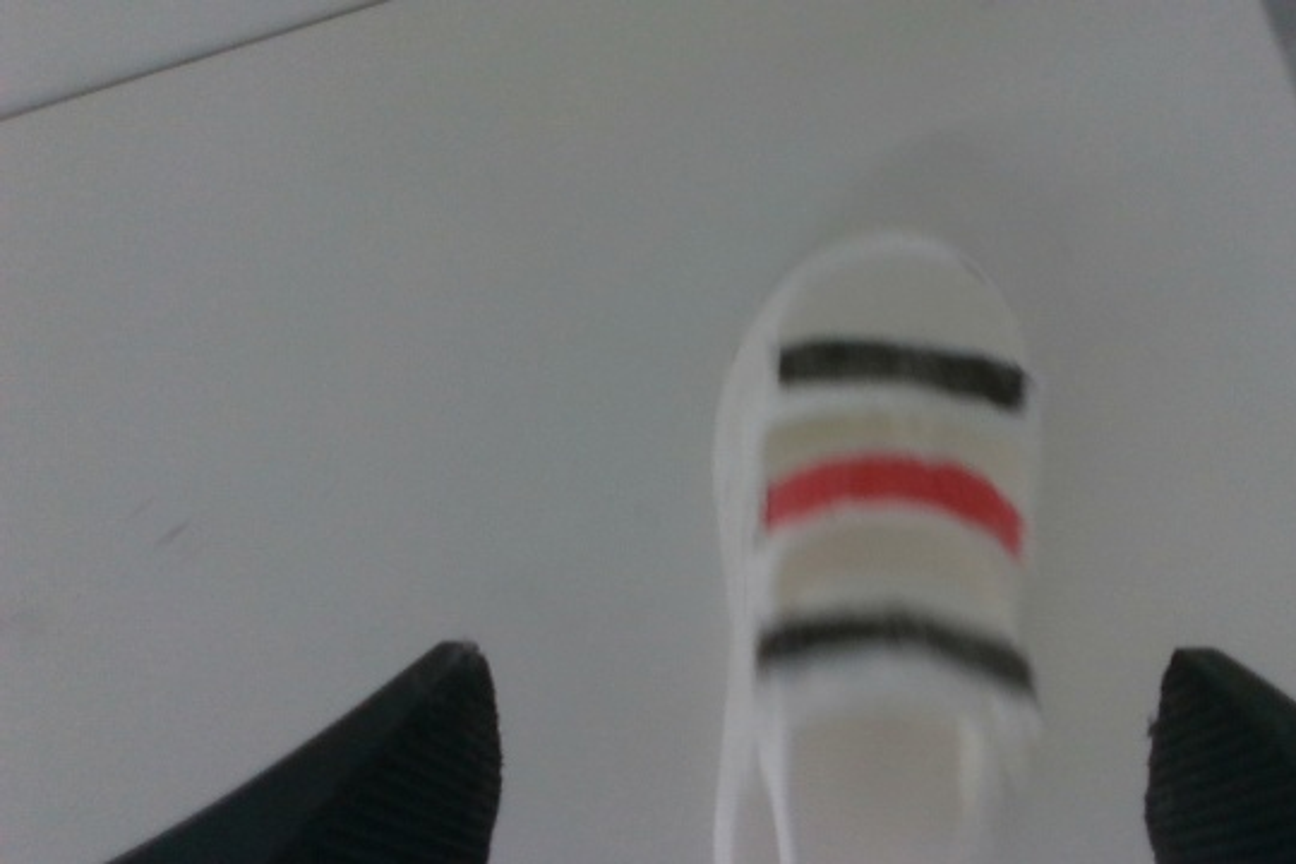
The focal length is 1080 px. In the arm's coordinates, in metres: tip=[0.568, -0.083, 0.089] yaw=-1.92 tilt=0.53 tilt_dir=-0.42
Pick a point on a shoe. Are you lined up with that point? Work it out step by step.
Shoe: at (889, 541)
Where the gripper would land: (795, 703)
Offset right in the picture ≈ 0.014 m
Offset up in the picture ≈ 0.024 m
Picture right, in the arm's axes = (cos(yaw), sin(yaw)) = (cos(-1.92), sin(-1.92)) = (-0.342, -0.940)
Picture up, in the arm's axes = (-sin(yaw), cos(yaw)) = (0.940, -0.342)
Move = offset right × picture right + offset up × picture up = 0.014 × (-0.342, -0.940) + 0.024 × (0.940, -0.342) = (0.018, -0.021) m
Goal = tip + move = (0.568, -0.083) + (0.018, -0.021) = (0.586, -0.104) m
Distance to move = √(0.018² + (-0.021)²) = 0.028 m
Lined up (within 0.02 m)? 0.028 ≥ 0.02, so no
